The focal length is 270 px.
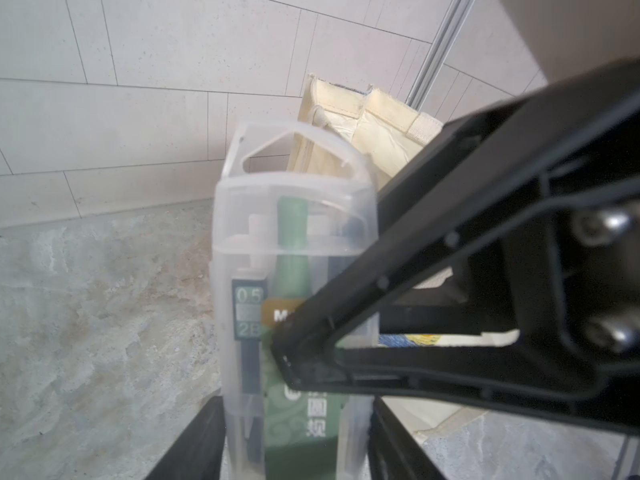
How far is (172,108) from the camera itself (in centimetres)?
44.5

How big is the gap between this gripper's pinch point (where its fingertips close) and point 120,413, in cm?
30.2

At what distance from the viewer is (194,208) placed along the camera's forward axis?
0.518m

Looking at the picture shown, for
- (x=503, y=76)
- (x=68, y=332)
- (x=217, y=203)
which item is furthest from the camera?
(x=503, y=76)

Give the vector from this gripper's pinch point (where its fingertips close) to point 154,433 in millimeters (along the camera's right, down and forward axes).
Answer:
(-171, 141, 175)

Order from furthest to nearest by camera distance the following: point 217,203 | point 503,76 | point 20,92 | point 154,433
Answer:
point 503,76, point 20,92, point 154,433, point 217,203

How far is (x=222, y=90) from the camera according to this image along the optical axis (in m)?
0.474

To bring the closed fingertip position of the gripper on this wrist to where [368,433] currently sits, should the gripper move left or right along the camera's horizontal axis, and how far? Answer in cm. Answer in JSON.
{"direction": "right", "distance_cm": 2.4}

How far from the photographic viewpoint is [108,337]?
31.5cm

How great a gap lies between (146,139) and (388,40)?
0.529 m

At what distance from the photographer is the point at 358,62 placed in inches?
23.56

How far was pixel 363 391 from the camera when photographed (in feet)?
0.221

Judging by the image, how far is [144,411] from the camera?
10.91 inches

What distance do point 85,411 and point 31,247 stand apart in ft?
0.858

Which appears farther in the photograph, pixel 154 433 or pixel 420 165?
pixel 154 433

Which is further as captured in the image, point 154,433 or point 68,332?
point 68,332

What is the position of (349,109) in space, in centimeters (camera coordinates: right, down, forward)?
(3.5, -15.8, 36.1)

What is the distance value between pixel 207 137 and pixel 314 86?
287 mm

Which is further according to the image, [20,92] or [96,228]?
[96,228]

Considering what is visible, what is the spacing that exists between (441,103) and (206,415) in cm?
85.4

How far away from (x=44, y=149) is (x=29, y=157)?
2.3 cm

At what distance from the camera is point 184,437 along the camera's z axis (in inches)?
2.63

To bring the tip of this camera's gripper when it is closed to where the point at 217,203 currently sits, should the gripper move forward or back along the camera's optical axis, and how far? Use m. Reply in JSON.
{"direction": "back", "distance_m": 0.019}

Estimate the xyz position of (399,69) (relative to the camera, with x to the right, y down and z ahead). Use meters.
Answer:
(0.186, -0.380, 0.677)

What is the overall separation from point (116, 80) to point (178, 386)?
1.367 ft

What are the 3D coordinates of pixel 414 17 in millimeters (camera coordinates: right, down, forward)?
(197, -442, 611)

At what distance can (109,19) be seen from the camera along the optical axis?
1.123ft
